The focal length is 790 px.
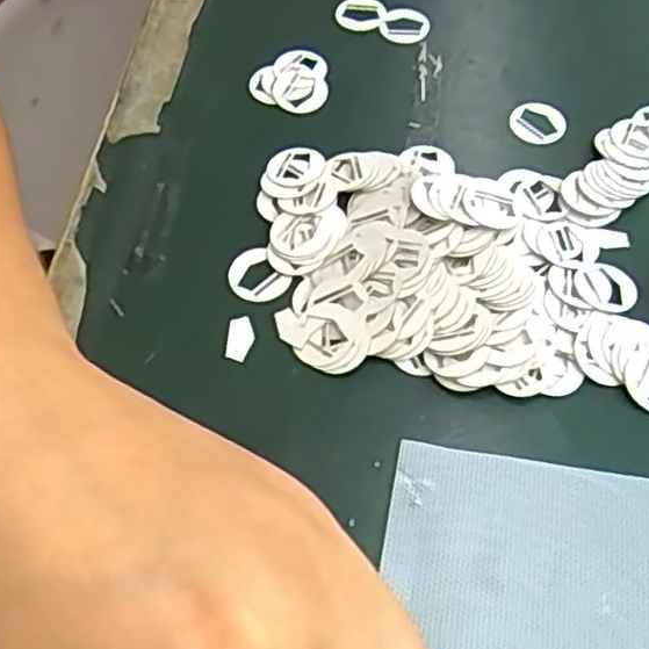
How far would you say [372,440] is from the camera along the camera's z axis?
0.203 metres

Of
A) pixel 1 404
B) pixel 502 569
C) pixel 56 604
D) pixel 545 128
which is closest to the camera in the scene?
pixel 56 604

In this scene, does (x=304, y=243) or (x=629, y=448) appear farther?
(x=304, y=243)

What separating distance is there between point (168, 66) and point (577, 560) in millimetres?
205

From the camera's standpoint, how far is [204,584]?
0.121m

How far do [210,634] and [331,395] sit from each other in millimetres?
99

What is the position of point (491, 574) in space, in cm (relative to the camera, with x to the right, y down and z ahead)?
(3.9, 5.8, 18.5)

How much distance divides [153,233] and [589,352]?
131 mm

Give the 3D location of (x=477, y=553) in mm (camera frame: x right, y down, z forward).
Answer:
(36, 54, 188)

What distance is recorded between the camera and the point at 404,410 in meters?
0.206

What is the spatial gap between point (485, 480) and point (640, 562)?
4.0cm

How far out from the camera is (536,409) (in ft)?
0.671

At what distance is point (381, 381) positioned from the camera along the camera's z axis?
21.0cm

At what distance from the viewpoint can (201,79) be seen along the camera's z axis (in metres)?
0.269

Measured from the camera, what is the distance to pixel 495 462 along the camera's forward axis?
0.649 ft

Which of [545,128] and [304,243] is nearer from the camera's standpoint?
[304,243]

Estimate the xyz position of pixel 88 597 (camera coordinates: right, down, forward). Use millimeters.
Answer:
(-33, 39, 116)

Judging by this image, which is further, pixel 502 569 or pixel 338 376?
pixel 338 376

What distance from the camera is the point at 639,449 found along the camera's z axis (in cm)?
19.8

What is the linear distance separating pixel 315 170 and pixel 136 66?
0.259ft

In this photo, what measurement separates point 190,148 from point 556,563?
0.548ft

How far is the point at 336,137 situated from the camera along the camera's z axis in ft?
0.828

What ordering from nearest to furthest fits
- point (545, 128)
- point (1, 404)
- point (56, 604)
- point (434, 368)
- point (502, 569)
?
point (56, 604) < point (1, 404) < point (502, 569) < point (434, 368) < point (545, 128)
